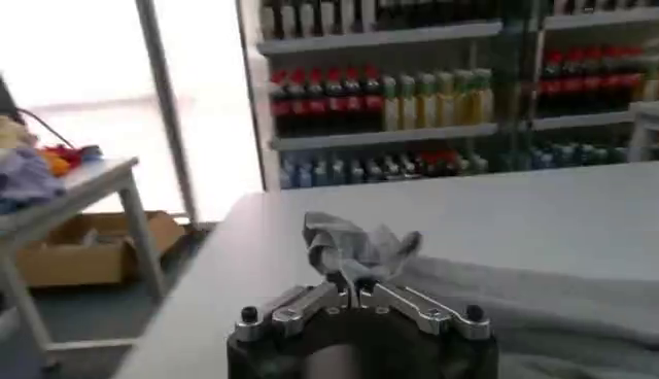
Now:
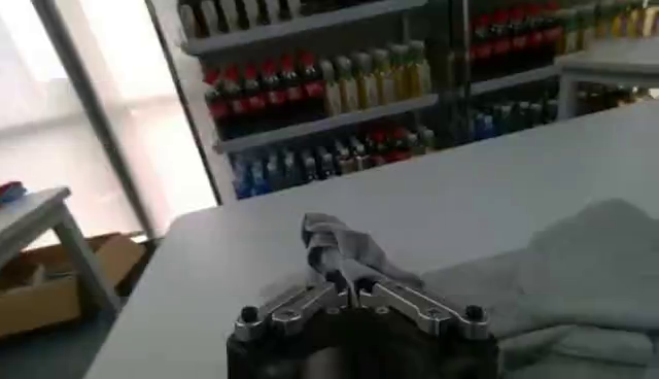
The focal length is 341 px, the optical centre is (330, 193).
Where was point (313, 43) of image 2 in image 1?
[379, 59]
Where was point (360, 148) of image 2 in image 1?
[410, 167]
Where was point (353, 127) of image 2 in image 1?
[406, 144]
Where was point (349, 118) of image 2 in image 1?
[404, 136]
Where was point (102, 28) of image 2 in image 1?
[187, 22]
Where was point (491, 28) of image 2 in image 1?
[564, 66]
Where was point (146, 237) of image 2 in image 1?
[188, 219]
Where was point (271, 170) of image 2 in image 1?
[319, 174]
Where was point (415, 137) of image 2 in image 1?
[467, 164]
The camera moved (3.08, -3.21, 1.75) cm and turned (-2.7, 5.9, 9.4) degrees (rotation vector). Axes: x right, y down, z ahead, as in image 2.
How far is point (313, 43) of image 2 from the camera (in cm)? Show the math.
Match in image 1: (379, 59)
Lens distortion: small
With the camera's turn undone = (379, 59) rotated by (2.7, -5.9, -9.4) degrees = (320, 38)
Disparity in x = 320 − 313 = 7 px, too small to triangulate
Depth ≈ 151.3 cm
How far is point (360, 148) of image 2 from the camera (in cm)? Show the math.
Match in image 1: (410, 167)
Lens distortion: small
With the camera's turn undone = (410, 167) rotated by (2.7, -5.9, -9.4) degrees = (368, 142)
Disparity in x = 368 − 360 = 8 px, too small to triangulate
Depth ≈ 137.8 cm
